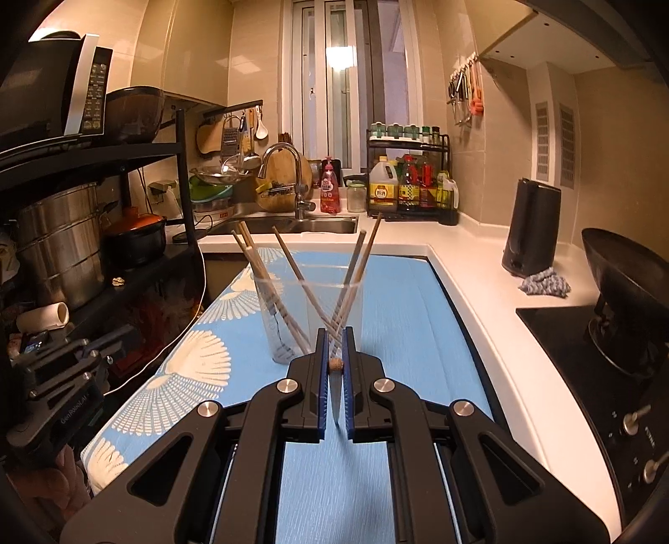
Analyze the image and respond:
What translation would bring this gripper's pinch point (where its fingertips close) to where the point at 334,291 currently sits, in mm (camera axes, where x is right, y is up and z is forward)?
(-1, 16, 191)

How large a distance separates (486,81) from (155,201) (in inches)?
57.35

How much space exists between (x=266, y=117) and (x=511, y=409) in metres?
1.495

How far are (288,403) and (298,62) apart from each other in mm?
1656

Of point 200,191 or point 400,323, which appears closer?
point 400,323

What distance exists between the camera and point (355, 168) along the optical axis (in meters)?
1.318

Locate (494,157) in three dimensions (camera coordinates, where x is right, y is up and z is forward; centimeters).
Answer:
(56.4, 41.2, 70.7)

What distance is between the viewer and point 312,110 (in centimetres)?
123.4

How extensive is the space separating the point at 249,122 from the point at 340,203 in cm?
68.5

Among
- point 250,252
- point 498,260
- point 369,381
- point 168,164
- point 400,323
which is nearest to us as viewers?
point 369,381

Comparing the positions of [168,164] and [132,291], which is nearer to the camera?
[132,291]

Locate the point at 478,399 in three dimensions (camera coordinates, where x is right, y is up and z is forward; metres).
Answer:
(0.206, -0.179, 0.295)

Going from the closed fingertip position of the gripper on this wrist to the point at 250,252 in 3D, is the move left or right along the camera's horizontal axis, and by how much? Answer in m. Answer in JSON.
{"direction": "left", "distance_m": 0.109}

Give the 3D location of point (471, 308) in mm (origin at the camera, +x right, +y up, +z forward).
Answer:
(251, -62, 419)

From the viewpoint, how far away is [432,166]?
1.088 metres

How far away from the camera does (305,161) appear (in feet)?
3.942

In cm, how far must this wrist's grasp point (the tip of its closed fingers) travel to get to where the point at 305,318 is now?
22.7

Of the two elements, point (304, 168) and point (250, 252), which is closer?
point (250, 252)

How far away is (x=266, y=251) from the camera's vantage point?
2.609 feet

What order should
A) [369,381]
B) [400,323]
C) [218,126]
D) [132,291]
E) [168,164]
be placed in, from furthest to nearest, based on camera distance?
[218,126] → [168,164] → [132,291] → [400,323] → [369,381]

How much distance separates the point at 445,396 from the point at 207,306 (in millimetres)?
923

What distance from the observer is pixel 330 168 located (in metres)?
1.188

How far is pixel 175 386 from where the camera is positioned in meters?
0.319

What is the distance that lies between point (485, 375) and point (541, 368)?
9.4 centimetres

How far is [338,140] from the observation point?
1.291 m

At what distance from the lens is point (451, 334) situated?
441 mm

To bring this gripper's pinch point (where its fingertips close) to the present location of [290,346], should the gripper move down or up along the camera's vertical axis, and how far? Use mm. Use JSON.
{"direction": "down", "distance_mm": 73}
